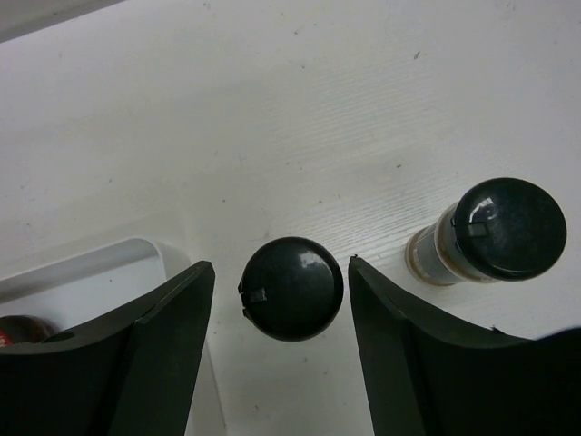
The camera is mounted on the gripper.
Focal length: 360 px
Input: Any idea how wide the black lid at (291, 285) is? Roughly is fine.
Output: 0.04 m
